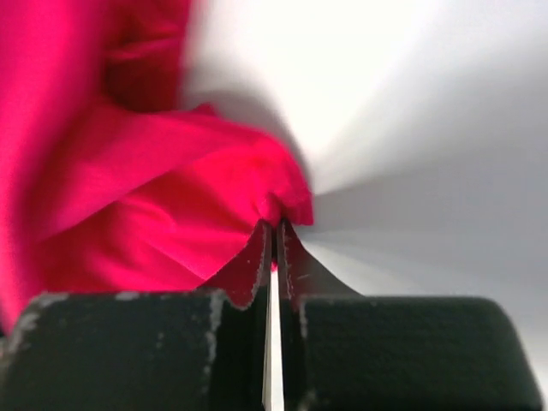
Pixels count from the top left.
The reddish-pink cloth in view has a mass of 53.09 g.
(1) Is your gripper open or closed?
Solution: Closed, or nearly so.
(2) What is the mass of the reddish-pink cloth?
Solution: The reddish-pink cloth has a mass of 53.09 g.
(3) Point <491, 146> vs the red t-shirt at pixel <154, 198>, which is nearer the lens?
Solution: Point <491, 146>, it seems.
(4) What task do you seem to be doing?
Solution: You seem to be picking up or handling a piece of reddish-pink cloth.
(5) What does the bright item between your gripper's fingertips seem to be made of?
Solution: It seems to be made of soft, thin fabric.
